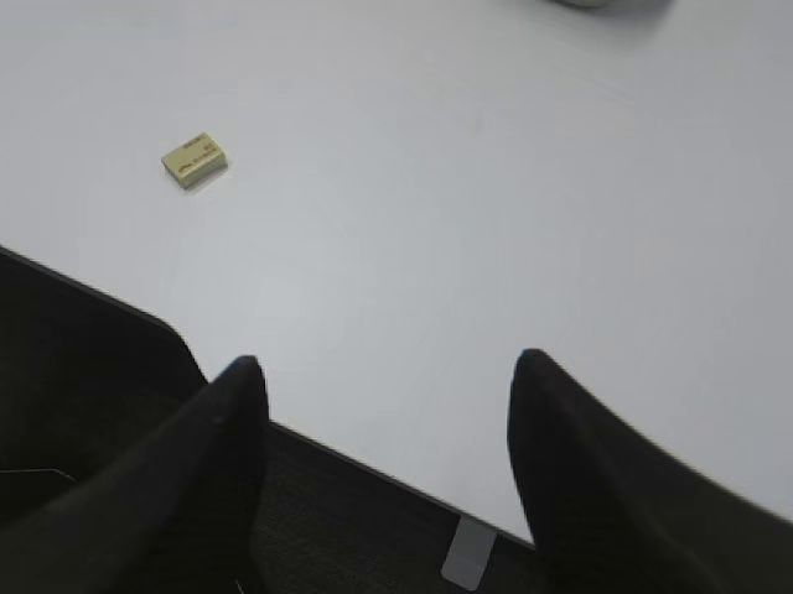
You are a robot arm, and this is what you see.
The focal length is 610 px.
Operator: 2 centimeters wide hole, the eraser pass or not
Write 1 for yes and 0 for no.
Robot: 0
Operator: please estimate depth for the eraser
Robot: approx. 36.8 centimeters
